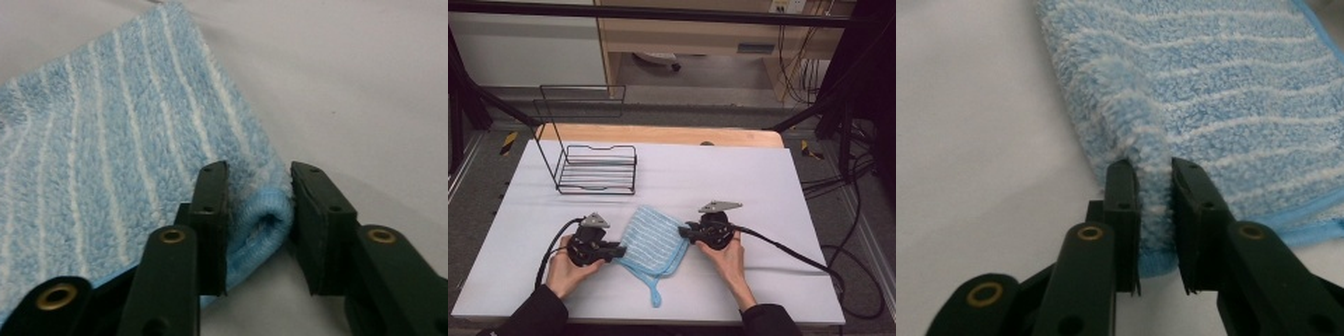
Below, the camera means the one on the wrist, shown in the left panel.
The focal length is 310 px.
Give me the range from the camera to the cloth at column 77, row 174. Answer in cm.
12.4

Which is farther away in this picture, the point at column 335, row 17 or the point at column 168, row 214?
point at column 335, row 17

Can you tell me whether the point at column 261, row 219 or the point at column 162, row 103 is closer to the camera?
point at column 261, row 219

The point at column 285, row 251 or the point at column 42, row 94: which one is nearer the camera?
point at column 285, row 251

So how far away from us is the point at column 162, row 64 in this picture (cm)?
14.9

